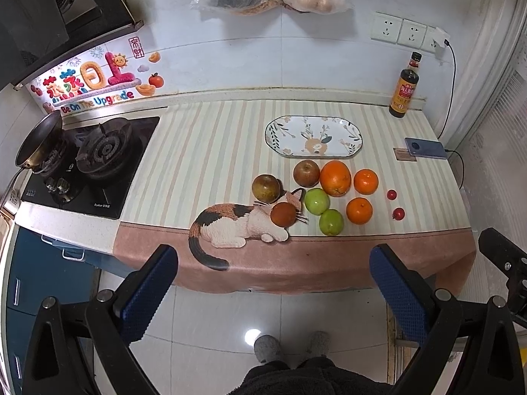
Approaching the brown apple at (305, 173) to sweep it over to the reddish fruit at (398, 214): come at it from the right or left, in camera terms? left
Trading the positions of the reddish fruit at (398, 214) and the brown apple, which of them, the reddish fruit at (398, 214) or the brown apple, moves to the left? the reddish fruit
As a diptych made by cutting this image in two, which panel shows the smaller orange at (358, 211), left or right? right
